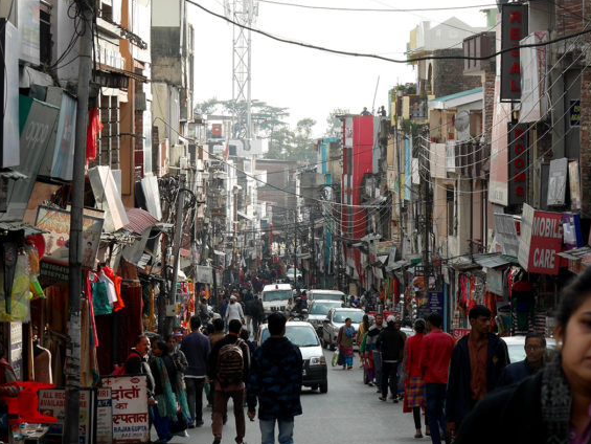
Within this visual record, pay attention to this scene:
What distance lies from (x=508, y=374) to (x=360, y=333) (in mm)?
29309

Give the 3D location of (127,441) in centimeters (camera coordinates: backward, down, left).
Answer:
(-1784, 306, 235)

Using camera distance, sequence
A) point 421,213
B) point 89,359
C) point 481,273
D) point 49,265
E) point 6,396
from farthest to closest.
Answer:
1. point 421,213
2. point 481,273
3. point 89,359
4. point 49,265
5. point 6,396

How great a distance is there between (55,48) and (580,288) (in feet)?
58.7

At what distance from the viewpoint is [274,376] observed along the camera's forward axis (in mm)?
13907

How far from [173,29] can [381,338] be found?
38652 millimetres

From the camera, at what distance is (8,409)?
14.5 meters

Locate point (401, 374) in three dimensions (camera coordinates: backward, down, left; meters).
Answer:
(-29.01, 3.43, -2.38)

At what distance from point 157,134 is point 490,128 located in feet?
41.6

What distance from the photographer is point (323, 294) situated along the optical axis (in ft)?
226

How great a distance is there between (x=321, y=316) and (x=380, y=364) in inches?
1107

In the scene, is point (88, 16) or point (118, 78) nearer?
point (88, 16)

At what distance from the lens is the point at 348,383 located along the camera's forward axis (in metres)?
37.7

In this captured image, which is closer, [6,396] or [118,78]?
[6,396]

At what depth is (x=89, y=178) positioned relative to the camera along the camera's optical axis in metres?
25.7

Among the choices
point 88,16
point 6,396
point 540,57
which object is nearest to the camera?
point 6,396

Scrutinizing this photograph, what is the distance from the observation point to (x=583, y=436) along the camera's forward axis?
3.35 metres

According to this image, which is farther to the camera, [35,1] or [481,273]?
[481,273]

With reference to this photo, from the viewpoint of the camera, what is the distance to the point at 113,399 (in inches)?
696

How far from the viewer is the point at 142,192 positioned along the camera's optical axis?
123 feet

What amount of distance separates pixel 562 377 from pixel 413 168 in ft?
196

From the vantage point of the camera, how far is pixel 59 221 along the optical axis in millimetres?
20722

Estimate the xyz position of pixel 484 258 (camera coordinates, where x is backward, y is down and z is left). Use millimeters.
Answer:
(-37710, 1057, -5536)
